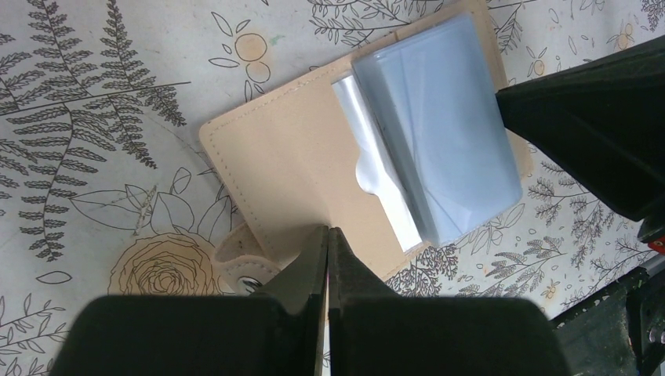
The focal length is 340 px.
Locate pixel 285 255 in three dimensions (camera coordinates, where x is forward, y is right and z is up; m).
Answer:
(0.144, -0.021, -0.027)

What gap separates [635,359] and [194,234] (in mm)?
355

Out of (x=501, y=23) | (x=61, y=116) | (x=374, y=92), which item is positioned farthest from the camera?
(x=501, y=23)

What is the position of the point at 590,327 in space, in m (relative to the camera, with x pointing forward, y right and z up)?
(0.248, 0.191, -0.102)

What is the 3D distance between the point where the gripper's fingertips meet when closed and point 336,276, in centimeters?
6.0

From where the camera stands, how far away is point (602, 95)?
13.0 cm

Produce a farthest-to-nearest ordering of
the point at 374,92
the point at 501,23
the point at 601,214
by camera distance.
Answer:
1. the point at 601,214
2. the point at 501,23
3. the point at 374,92

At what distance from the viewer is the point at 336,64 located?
0.487 feet

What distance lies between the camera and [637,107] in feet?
0.41

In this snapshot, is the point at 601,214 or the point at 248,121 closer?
the point at 248,121

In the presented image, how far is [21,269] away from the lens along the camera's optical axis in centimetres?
11.2

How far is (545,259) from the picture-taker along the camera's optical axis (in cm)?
22.2

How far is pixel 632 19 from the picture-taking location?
237 mm

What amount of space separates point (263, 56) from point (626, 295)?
1.054 ft

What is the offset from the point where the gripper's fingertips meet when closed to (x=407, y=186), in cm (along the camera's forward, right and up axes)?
(1.3, 3.7, 2.1)

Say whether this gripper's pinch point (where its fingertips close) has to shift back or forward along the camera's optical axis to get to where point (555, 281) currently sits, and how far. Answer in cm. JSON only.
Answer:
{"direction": "forward", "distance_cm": 7.9}

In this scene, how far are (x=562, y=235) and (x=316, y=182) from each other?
7.31 inches

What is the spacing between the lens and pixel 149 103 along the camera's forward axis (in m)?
0.12

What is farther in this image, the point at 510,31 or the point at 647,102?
the point at 510,31

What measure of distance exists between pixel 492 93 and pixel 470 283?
107mm

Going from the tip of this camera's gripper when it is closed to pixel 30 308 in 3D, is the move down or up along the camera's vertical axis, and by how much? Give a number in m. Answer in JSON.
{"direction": "down", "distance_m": 0.021}

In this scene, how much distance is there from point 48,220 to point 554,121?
0.20 meters

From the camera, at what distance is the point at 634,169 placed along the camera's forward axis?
0.448 ft

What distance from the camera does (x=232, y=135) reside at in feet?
0.43

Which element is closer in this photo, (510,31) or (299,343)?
(299,343)

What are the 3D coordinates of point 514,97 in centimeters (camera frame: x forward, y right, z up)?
(15.7, 8.5, 4.4)

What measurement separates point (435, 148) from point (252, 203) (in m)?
0.09
